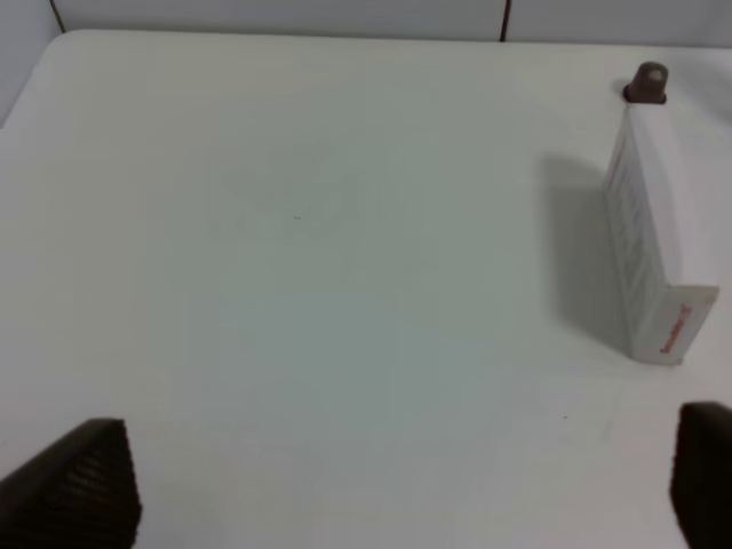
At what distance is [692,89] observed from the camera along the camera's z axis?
0.586 m

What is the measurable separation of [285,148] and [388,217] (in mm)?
106

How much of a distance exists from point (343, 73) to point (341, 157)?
0.106 metres

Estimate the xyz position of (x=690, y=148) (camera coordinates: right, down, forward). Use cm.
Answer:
(24.6, -10.1, 54.2)

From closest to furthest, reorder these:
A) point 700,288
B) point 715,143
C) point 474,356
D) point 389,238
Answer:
point 700,288, point 474,356, point 389,238, point 715,143

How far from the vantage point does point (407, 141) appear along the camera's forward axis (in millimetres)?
542

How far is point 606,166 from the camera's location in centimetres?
52.9

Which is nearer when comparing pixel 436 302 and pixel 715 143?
pixel 436 302

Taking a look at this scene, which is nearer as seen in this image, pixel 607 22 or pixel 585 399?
pixel 585 399

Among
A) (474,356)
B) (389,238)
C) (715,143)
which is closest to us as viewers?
(474,356)

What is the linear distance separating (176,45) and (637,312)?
44.6 cm

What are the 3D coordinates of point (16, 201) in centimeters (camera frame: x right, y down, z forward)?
(-25.0, -5.4, 49.2)

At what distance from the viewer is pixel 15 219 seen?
0.482 m

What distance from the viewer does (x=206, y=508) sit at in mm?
359

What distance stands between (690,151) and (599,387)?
23.7 centimetres

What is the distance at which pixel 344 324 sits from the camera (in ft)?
1.417

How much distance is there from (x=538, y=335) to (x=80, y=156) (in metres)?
0.357

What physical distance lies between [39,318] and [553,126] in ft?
1.306

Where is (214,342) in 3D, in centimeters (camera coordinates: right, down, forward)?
(-9.6, 3.8, 42.1)

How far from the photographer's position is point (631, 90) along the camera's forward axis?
0.565 metres

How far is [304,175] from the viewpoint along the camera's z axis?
515 millimetres

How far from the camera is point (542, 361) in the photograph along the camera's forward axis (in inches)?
16.46

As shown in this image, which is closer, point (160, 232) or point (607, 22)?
point (160, 232)
